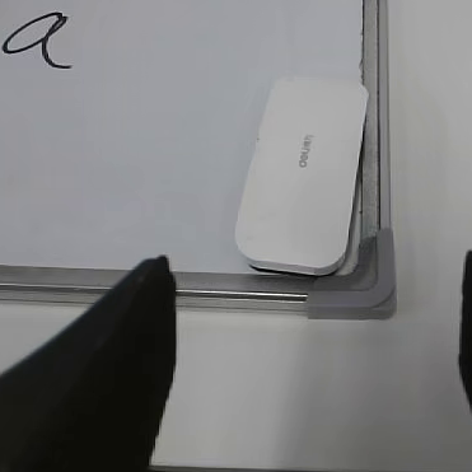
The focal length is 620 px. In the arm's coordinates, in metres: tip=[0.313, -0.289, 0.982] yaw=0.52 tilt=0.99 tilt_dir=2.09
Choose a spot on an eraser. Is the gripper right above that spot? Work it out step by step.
Eraser: at (302, 173)
Going straight down, the gripper lands at: (314, 456)
Gap right in the image ≈ -0.005 m
Gap up in the image ≈ 0.148 m
Image right, in the arm's axes = (cos(yaw), sin(yaw)) = (cos(0.52), sin(0.52)) = (0.868, 0.497)
Image up, in the arm's axes = (-sin(yaw), cos(yaw)) = (-0.497, 0.868)
Move = gap right × image right + gap up × image up = -0.005 × (0.868, 0.497) + 0.148 × (-0.497, 0.868) = (-0.078, 0.126) m
Goal = tip + move = (0.313, -0.289) + (-0.078, 0.126) = (0.235, -0.163) m
Distance to move = √((-0.078)² + 0.126²) = 0.148 m
Lined up (within 0.02 m)? 0.148 ≥ 0.02, so no
